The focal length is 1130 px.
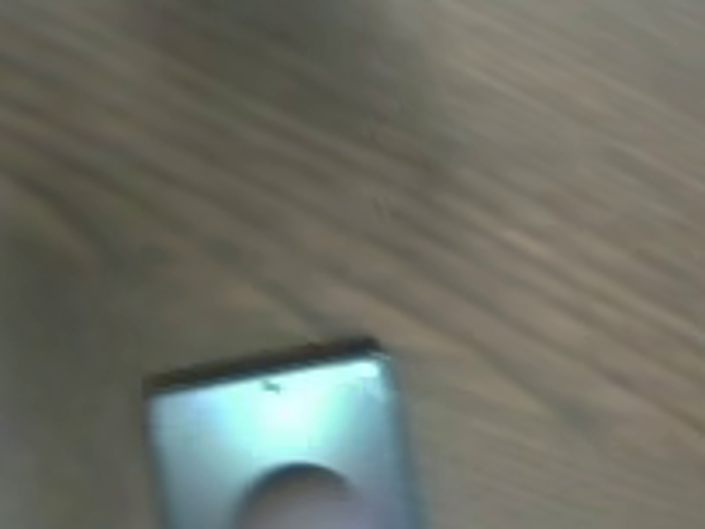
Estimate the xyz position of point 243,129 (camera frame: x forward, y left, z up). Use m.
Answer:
(0.371, 0.036, 0.045)

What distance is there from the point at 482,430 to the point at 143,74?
0.16 metres

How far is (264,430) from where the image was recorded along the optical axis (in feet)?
1.11

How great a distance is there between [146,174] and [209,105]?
0.03 meters

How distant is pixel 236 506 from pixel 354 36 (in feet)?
0.55

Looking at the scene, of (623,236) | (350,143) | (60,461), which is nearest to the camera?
(60,461)

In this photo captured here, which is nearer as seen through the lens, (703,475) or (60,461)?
(60,461)

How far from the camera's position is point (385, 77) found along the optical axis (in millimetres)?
394

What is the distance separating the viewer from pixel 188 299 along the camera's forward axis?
0.35m

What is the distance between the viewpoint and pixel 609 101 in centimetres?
42.5

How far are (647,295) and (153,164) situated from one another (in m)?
0.18

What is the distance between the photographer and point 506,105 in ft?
1.34

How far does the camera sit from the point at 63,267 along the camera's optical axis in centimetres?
34.1

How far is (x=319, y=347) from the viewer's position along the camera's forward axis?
1.189 feet

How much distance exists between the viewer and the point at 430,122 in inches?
15.60

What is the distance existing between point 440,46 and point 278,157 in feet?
0.26

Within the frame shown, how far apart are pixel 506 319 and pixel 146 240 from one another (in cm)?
12.5

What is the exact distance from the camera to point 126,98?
0.36 metres

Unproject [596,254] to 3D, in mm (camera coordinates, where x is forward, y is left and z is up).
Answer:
(406, -88, 4)

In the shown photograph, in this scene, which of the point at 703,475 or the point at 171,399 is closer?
the point at 171,399

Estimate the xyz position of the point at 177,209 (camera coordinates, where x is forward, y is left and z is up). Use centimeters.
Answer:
(35.7, 5.5, 1.8)

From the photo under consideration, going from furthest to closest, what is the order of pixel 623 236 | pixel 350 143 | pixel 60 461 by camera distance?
pixel 623 236
pixel 350 143
pixel 60 461
